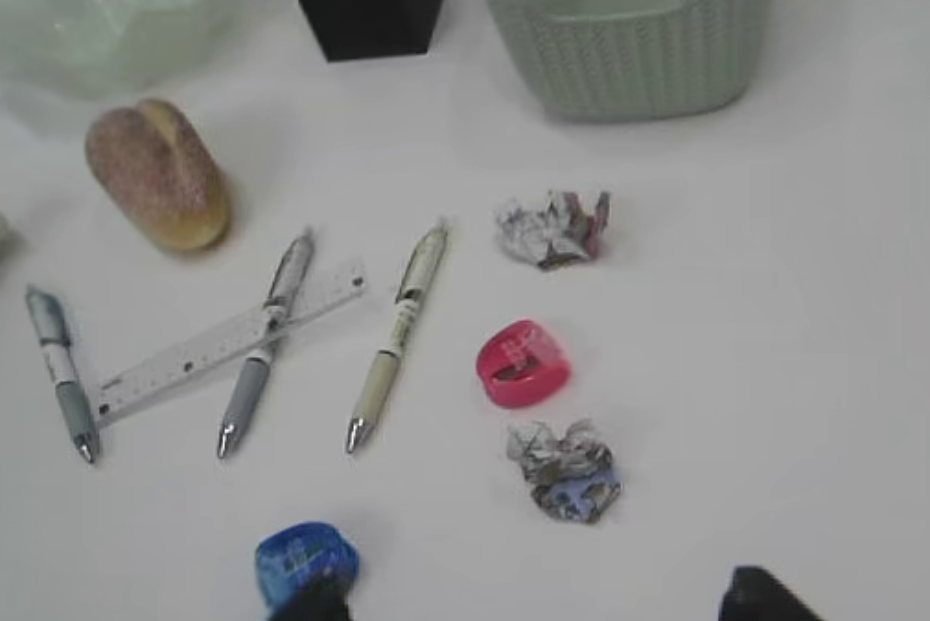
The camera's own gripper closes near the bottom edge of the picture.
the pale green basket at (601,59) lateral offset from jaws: 45 mm right
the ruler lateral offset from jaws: 176 mm left
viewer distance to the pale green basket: 466 mm
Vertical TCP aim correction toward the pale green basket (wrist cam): up
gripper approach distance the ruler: 345 mm
